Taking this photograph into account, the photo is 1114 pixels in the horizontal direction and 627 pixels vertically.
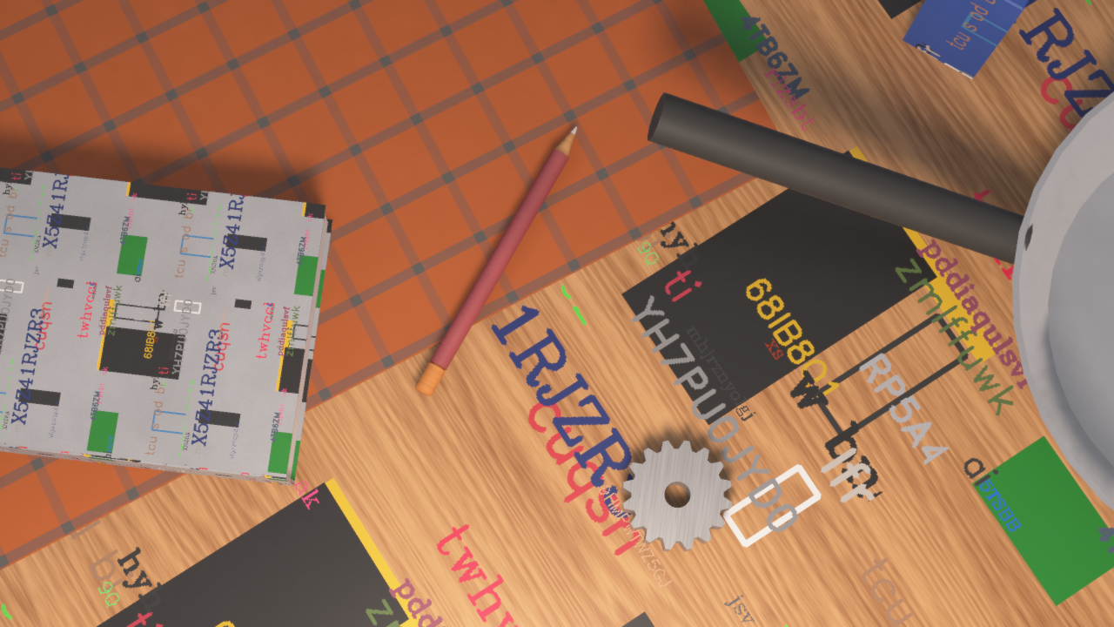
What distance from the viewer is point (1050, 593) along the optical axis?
2.599 ft

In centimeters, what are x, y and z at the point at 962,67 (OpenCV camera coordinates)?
(18.8, -11.4, 83.1)

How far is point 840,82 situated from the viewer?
2.747 feet

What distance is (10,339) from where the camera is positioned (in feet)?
2.56

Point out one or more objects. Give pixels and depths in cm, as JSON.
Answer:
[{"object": "pen", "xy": [494, 266], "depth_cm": 80.9}]

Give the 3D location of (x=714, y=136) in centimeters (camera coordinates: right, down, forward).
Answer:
(6.7, -7.5, 75.8)

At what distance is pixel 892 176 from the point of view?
0.77m

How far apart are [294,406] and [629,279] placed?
6.41 inches

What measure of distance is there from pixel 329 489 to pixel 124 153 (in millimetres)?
184

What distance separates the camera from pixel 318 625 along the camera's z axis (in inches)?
30.97

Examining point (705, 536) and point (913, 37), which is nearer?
point (705, 536)

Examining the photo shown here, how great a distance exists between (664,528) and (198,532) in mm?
207

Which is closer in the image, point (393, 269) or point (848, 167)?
point (848, 167)

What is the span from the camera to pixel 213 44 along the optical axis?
2.748 ft

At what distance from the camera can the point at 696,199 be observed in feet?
2.71

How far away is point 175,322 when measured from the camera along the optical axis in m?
0.78

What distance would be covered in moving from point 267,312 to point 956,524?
320mm
